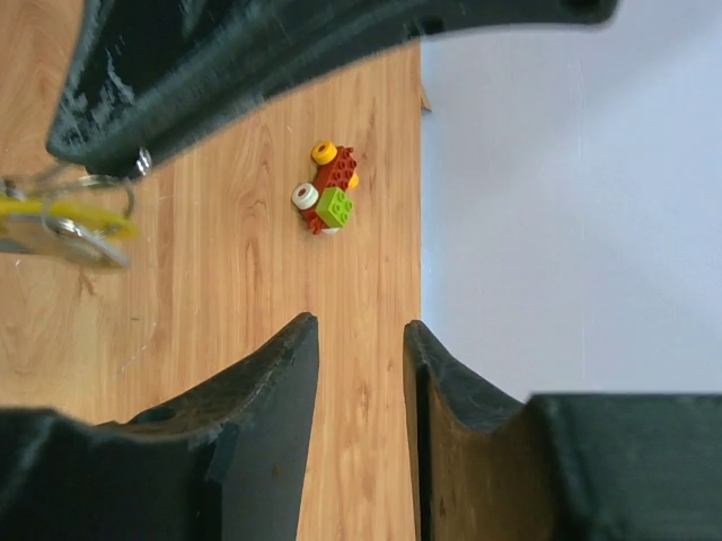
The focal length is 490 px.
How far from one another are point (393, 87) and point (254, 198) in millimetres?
333

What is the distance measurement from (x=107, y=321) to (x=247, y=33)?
0.34 m

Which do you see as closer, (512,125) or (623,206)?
(623,206)

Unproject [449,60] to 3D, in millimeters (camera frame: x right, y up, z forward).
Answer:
(142, 336, 765)

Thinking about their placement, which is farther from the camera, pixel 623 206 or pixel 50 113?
pixel 623 206

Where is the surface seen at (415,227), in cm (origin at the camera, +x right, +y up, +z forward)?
(8.6, 6.8, 75.2)

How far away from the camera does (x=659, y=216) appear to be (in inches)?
23.30

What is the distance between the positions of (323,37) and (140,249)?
337 mm

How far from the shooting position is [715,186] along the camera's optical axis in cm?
55.9

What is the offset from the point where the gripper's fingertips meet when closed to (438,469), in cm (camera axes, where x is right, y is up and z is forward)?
(1.3, -1.5, -7.1)

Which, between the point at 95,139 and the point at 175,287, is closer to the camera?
the point at 95,139

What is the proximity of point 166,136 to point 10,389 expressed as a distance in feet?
0.98

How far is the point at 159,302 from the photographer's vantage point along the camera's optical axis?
0.40 meters

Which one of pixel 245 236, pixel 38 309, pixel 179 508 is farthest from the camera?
pixel 245 236

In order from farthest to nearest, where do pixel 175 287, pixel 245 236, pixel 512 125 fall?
pixel 512 125
pixel 245 236
pixel 175 287

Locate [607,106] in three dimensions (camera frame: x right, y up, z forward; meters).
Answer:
(0.329, 0.219, 0.629)

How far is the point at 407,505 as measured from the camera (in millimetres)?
698

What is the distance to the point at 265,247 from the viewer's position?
49.7 centimetres

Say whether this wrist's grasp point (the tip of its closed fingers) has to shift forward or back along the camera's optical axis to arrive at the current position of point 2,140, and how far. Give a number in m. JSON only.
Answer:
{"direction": "forward", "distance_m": 0.165}

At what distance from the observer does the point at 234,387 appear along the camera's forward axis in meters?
0.09

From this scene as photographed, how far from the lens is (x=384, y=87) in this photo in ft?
2.25

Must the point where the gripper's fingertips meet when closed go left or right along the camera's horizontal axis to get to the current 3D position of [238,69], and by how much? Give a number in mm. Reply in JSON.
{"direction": "left", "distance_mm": 23}

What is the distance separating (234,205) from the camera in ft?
1.52

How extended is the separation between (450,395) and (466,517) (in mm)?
24

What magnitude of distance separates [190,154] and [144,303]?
134 mm

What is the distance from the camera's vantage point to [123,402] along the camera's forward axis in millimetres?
375

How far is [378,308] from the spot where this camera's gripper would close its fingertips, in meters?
0.51
